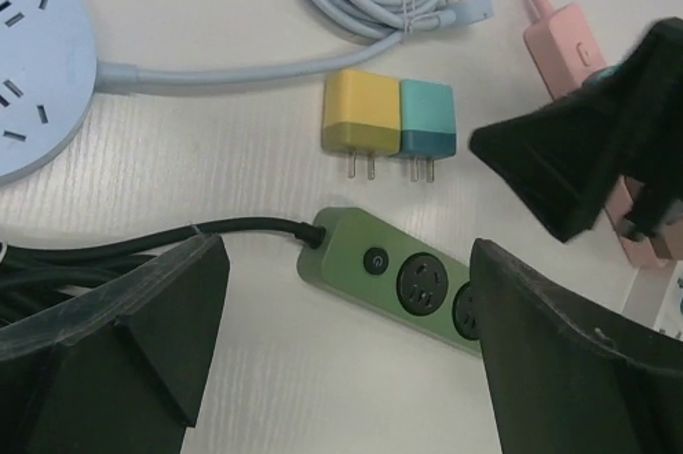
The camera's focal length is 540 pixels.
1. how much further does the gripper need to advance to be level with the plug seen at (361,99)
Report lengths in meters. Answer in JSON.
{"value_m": 0.149}
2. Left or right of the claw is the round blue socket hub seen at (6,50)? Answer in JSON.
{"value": "left"}
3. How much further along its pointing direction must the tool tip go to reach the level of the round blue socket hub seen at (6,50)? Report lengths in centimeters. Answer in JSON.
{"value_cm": 9.6}
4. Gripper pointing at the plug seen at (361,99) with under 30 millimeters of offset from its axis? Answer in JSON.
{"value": false}
